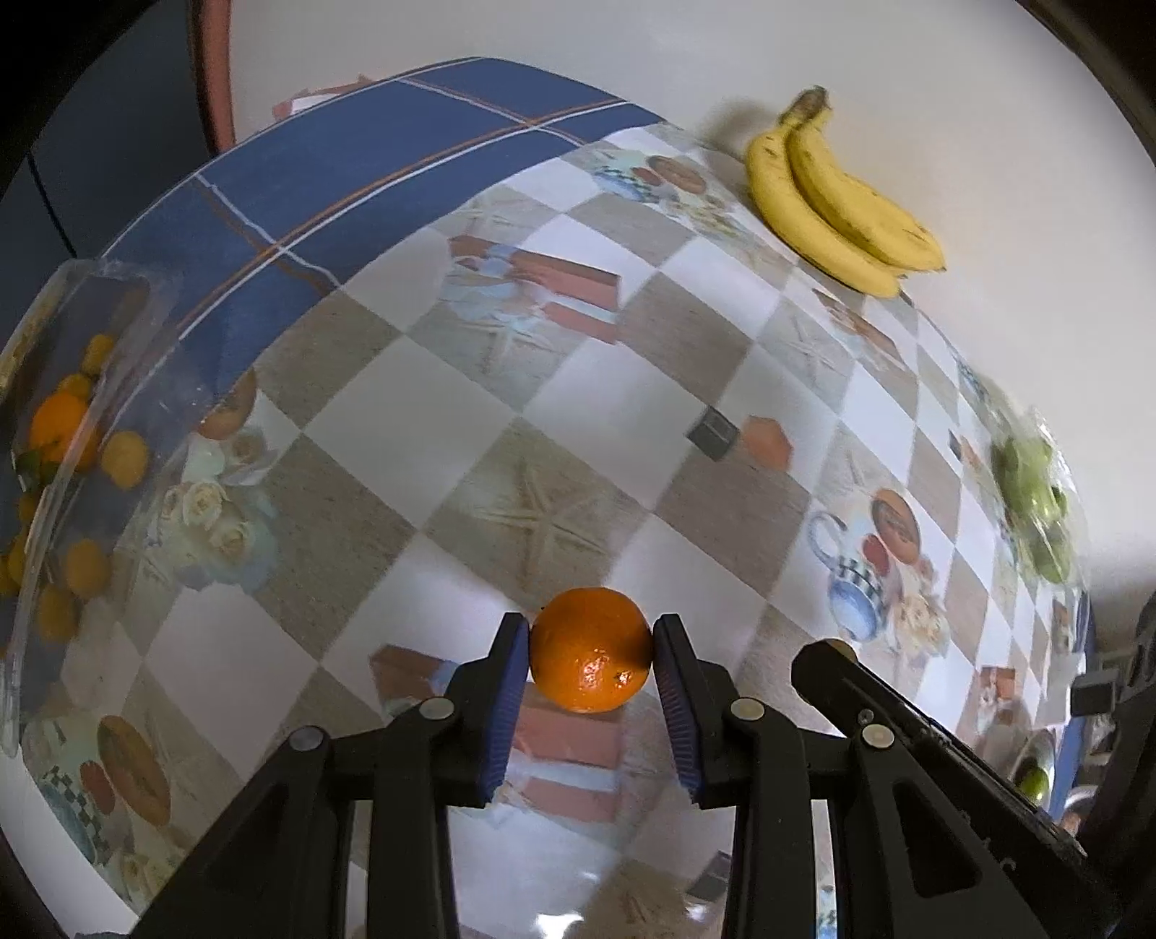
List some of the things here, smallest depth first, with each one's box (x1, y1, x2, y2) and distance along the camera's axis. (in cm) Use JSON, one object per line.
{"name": "yellow banana", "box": [788, 101, 944, 271], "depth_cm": 23.5}
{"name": "yellow banana", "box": [746, 89, 900, 298], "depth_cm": 25.0}

